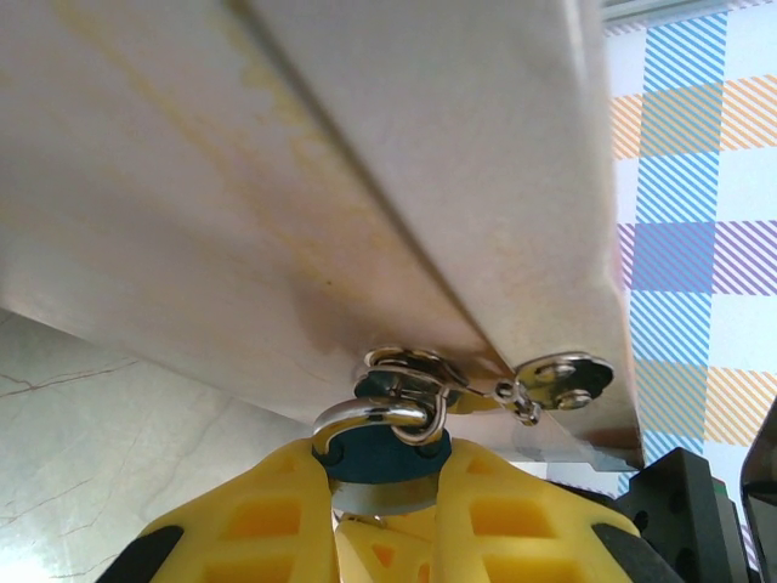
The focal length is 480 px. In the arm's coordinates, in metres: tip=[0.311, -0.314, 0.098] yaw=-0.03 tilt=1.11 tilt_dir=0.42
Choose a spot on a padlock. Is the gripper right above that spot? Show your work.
Padlock: pixel (383, 453)
Where the gripper would land: (141, 417)
Error right in the picture: about -0.008 m (as if seen from straight overhead; perspective puts the point's pixel right of the landing spot)
Error up in the picture: about 0.008 m (as if seen from straight overhead; perspective puts the point's pixel below the landing spot)
Picture right, in the arm's axes = (cos(yaw), sin(yaw)) = (cos(-0.03), sin(-0.03)) = (1.000, -0.030)
Picture up, in the arm's axes = (-sin(yaw), cos(yaw)) = (0.030, 1.000)
Move = error right * picture right + error up * picture up = -0.008 * (1.000, -0.030) + 0.008 * (0.030, 1.000) = (-0.008, 0.008) m
Goal = tip + move = (0.311, -0.314) + (-0.008, 0.008) = (0.303, -0.306) m
Length of the move = sqrt((-0.008)^2 + 0.008^2) = 0.011 m
Lined up (within 0.02 m)? 0.011 < 0.02, so yes
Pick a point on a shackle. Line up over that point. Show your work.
Shackle: pixel (366, 417)
Where the gripper would land: (141, 417)
Error right in the picture: about -0.018 m (as if seen from straight overhead; perspective puts the point's pixel right of the landing spot)
Error up in the picture: about 0.016 m
Picture right, in the arm's axes = (cos(yaw), sin(yaw)) = (cos(-0.03), sin(-0.03)) = (1.000, -0.030)
Picture up, in the arm's axes = (-sin(yaw), cos(yaw)) = (0.030, 1.000)
Move = error right * picture right + error up * picture up = -0.018 * (1.000, -0.030) + 0.016 * (0.030, 1.000) = (-0.018, 0.017) m
Goal = tip + move = (0.311, -0.314) + (-0.018, 0.017) = (0.293, -0.297) m
Length of the move = sqrt((-0.018)^2 + 0.017^2) = 0.025 m
Lined up before moving (within 0.02 m)? 0.025 >= 0.02, so no
